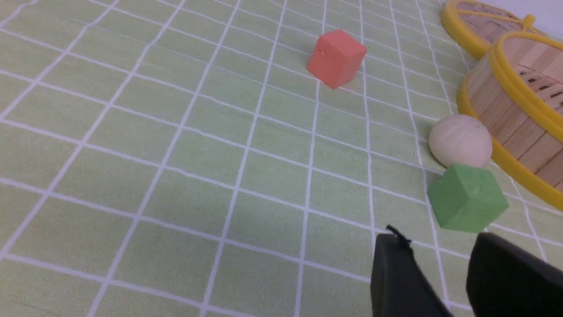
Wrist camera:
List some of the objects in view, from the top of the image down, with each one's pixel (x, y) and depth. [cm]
1. round wooden basket: [474, 25]; 54.7 cm
2. red cube: [337, 57]; 34.9 cm
3. round wooden basket: [515, 90]; 34.9 cm
4. white ball: [458, 139]; 32.0 cm
5. green cube: [466, 198]; 26.9 cm

